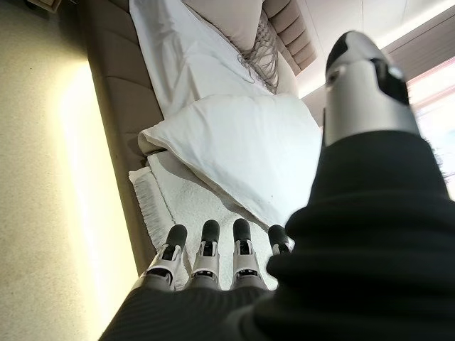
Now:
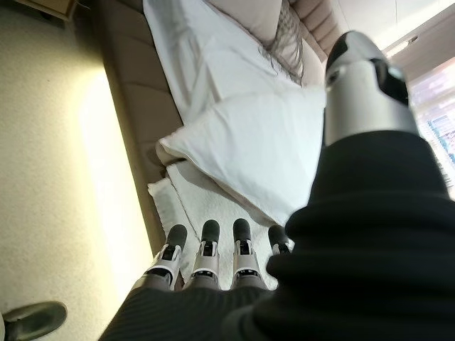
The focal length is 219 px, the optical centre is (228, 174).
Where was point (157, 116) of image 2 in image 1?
[139, 109]
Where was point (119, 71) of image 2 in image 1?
[104, 65]
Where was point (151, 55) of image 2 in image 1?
[135, 52]
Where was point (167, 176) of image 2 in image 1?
[147, 165]
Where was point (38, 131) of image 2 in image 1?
[18, 117]
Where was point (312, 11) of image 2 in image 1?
[288, 27]
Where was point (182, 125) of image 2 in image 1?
[163, 119]
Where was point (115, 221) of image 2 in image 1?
[92, 208]
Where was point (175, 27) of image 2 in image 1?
[159, 29]
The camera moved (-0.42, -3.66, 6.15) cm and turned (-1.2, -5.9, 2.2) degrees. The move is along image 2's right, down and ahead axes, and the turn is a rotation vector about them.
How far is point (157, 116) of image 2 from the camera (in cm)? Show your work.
Match in image 1: (139, 109)
Lens distortion: small
Corrected for the turn = (139, 109) rotated by (1.2, 5.9, -2.2) degrees = (161, 109)
Shift in y = 109 - 116 = -7 px, too small to triangulate
Depth by eye ≈ 65.9 cm
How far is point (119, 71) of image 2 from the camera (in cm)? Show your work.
Match in image 1: (104, 65)
Lens distortion: small
Corrected for the turn = (104, 65) rotated by (1.2, 5.9, -2.2) degrees = (127, 69)
Shift in x = 127 - 119 = 8 px, too small to triangulate
Depth by eye ≈ 65.0 cm
